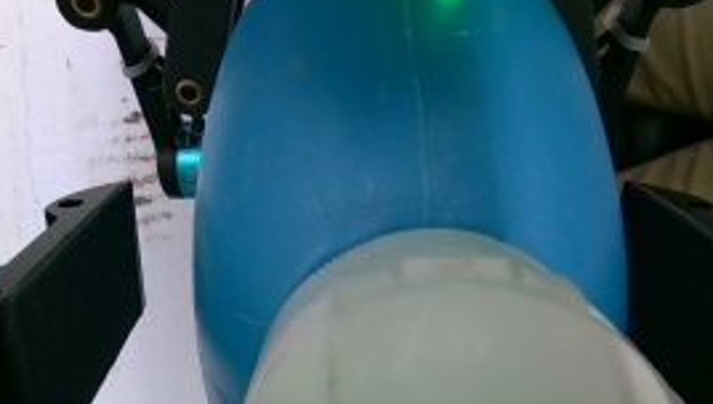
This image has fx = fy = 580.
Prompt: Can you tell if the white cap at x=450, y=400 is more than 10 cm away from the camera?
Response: No.

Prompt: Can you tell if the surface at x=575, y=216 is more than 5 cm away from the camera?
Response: Yes.

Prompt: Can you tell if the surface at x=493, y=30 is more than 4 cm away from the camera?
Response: Yes.

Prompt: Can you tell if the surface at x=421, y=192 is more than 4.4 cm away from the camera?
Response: Yes.

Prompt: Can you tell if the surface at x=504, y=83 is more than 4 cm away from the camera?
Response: Yes.

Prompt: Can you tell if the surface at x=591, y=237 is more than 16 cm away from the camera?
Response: No.

